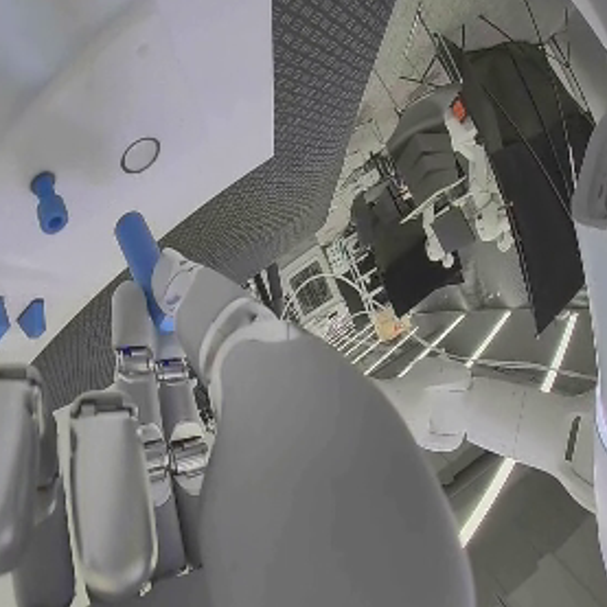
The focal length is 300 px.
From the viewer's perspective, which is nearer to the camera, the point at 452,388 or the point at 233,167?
the point at 233,167

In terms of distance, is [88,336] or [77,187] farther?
[88,336]

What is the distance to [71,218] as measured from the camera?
0.438 feet

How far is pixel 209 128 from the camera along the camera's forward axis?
0.551 ft

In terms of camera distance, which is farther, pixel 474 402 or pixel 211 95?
pixel 474 402

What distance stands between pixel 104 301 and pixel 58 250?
0.409 feet

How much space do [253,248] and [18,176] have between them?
36.7 centimetres

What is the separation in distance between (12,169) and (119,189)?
0.225 feet

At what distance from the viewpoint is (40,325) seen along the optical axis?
0.16m

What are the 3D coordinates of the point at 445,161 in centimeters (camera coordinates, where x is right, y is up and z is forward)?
(76.1, 62.2, 148.2)

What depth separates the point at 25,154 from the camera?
83mm

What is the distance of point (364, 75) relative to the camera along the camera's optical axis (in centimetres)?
22.8

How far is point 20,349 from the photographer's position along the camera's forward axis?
0.610 ft

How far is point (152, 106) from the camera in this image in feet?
0.40

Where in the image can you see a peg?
(139,261)

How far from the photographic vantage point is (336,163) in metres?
0.37

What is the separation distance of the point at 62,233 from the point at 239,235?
0.24 metres

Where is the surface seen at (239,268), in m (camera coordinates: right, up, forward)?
(-0.105, 0.049, 0.493)
